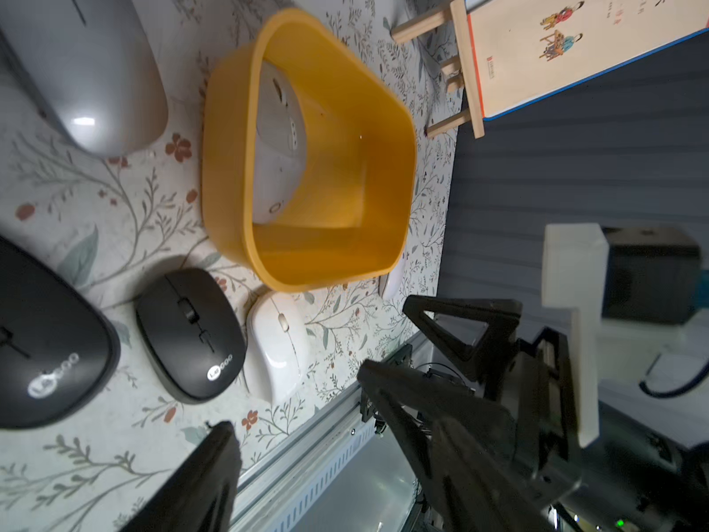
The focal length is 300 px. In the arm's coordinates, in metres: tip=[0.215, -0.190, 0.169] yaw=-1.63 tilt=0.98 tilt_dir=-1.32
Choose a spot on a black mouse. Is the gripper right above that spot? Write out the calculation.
Black mouse: at (187, 318)
Where the gripper would land: (134, 328)
Gap right in the picture: about 0.026 m
Gap up in the picture: about -0.001 m
Picture right, in the arm's axes = (cos(yaw), sin(yaw)) = (cos(-1.63), sin(-1.63)) = (-0.059, -0.998)
Picture up, in the arm's axes = (-sin(yaw), cos(yaw)) = (0.998, -0.059)
Move = gap right * picture right + gap up * picture up = 0.026 * (-0.059, -0.998) + (-0.001) * (0.998, -0.059) = (-0.003, -0.026) m
New position = tip + move = (0.215, -0.190) + (-0.003, -0.026) = (0.212, -0.216) m
Distance to move = sqrt((-0.003)^2 + (-0.026)^2) = 0.026 m
Lined up (within 0.02 m)? 0.026 >= 0.02, so no
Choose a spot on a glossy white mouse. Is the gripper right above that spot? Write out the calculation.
Glossy white mouse: at (278, 346)
Where the gripper would land: (134, 328)
Gap right in the picture: about 0.100 m
Gap up in the picture: about -0.047 m
Picture right, in the arm's axes = (cos(yaw), sin(yaw)) = (cos(-1.63), sin(-1.63)) = (-0.059, -0.998)
Picture up, in the arm's axes = (-sin(yaw), cos(yaw)) = (0.998, -0.059)
Move = gap right * picture right + gap up * picture up = 0.100 * (-0.059, -0.998) + (-0.047) * (0.998, -0.059) = (-0.053, -0.097) m
New position = tip + move = (0.215, -0.190) + (-0.053, -0.097) = (0.162, -0.287) m
Distance to move = sqrt((-0.053)^2 + (-0.097)^2) = 0.111 m
Lined up (within 0.02 m)? 0.111 >= 0.02, so no
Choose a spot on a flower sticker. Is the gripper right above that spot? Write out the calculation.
Flower sticker: at (178, 148)
Where the gripper would land: (134, 328)
Gap right in the picture: about 0.041 m
Gap up in the picture: about 0.098 m
Picture right, in the arm's axes = (cos(yaw), sin(yaw)) = (cos(-1.63), sin(-1.63)) = (-0.059, -0.998)
Picture up, in the arm's axes = (-sin(yaw), cos(yaw)) = (0.998, -0.059)
Move = gap right * picture right + gap up * picture up = 0.041 * (-0.059, -0.998) + 0.098 * (0.998, -0.059) = (0.095, -0.047) m
New position = tip + move = (0.215, -0.190) + (0.095, -0.047) = (0.310, -0.237) m
Distance to move = sqrt(0.095^2 + (-0.047)^2) = 0.106 m
Lined up (within 0.02 m)? 0.106 >= 0.02, so no
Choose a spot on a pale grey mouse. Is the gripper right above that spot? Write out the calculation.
Pale grey mouse: at (77, 47)
Where the gripper would land: (134, 328)
Gap right in the picture: about -0.013 m
Gap up in the picture: about 0.128 m
Picture right, in the arm's axes = (cos(yaw), sin(yaw)) = (cos(-1.63), sin(-1.63)) = (-0.059, -0.998)
Picture up, in the arm's axes = (-sin(yaw), cos(yaw)) = (0.998, -0.059)
Move = gap right * picture right + gap up * picture up = -0.013 * (-0.059, -0.998) + 0.128 * (0.998, -0.059) = (0.129, 0.005) m
New position = tip + move = (0.215, -0.190) + (0.129, 0.005) = (0.344, -0.185) m
Distance to move = sqrt(0.129^2 + 0.005^2) = 0.129 m
Lined up (within 0.02 m)? 0.129 >= 0.02, so no
